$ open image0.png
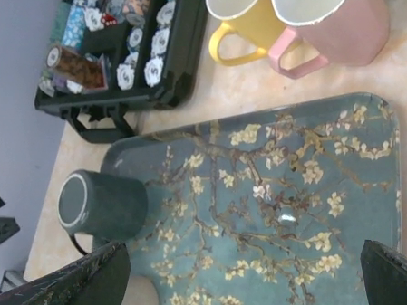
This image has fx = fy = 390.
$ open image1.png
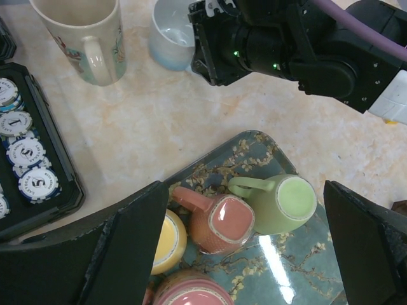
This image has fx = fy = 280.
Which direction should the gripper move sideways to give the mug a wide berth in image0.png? Left
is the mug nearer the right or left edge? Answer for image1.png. Right
